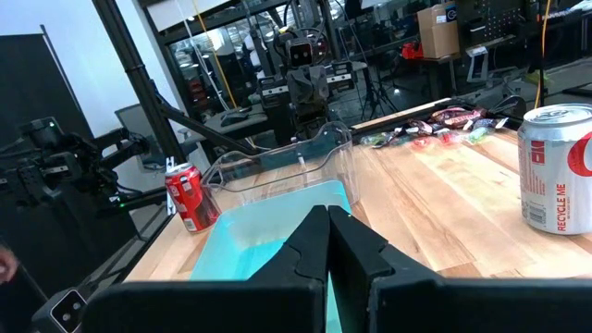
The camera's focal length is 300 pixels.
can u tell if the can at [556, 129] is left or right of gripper Right.
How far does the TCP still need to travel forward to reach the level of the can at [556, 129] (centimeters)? 16.8 centimeters.
